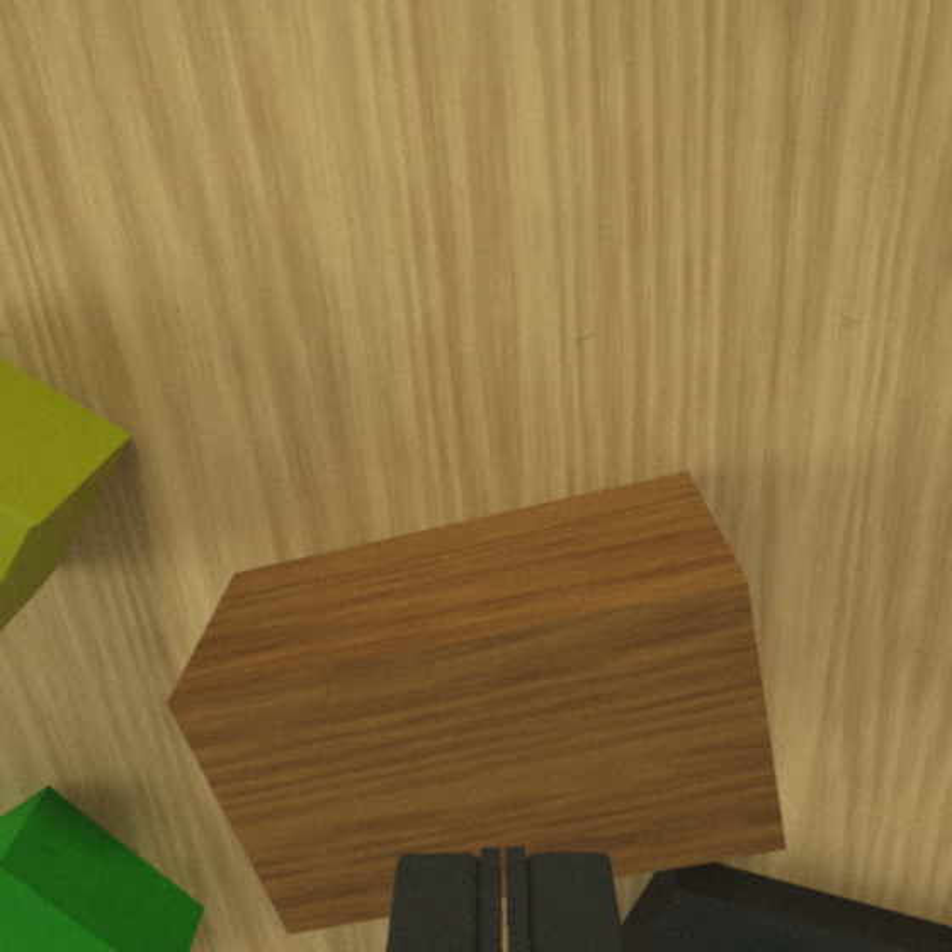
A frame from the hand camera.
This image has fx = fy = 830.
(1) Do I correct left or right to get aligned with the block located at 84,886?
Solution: left
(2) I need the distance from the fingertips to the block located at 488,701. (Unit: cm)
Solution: 2.8 centimetres
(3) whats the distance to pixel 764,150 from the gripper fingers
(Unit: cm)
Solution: 11.4 centimetres
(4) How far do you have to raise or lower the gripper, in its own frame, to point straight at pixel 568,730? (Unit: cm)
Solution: 0.6 centimetres up
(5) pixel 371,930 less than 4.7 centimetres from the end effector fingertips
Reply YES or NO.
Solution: NO
